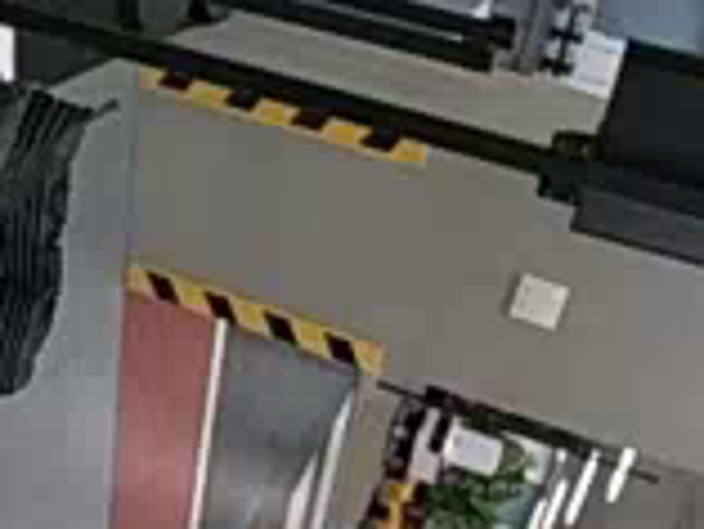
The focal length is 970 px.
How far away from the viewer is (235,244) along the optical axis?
2.659 metres

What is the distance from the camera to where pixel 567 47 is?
38.689 ft

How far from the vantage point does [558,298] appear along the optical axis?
2457 mm

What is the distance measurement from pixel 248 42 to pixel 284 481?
12.741 feet

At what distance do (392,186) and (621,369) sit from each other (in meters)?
0.750

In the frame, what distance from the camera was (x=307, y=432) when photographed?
630.0cm

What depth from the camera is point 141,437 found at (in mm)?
3435

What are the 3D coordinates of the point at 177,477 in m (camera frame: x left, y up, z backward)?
(0.727, -0.889, -3.971)

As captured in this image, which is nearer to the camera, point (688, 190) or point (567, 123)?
point (688, 190)

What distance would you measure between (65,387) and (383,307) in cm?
92.2

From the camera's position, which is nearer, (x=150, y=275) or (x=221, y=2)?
(x=221, y=2)

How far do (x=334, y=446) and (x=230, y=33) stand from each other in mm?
4981

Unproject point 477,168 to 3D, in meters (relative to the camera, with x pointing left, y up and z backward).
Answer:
(-0.304, 0.231, -2.395)

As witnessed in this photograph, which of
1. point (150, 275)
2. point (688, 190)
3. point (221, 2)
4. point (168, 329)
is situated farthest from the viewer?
point (168, 329)

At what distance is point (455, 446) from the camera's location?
9.887m

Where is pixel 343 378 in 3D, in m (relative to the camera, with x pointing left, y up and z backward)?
(0.067, -0.828, -6.931)

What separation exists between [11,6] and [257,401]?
3284 mm

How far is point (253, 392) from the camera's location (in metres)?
4.713

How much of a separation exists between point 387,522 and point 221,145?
7.957 m

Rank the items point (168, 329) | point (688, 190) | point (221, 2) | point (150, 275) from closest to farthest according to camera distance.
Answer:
1. point (688, 190)
2. point (221, 2)
3. point (150, 275)
4. point (168, 329)

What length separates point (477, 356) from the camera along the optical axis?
2581mm

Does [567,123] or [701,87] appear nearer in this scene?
[701,87]

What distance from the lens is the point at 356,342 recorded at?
105.05 inches
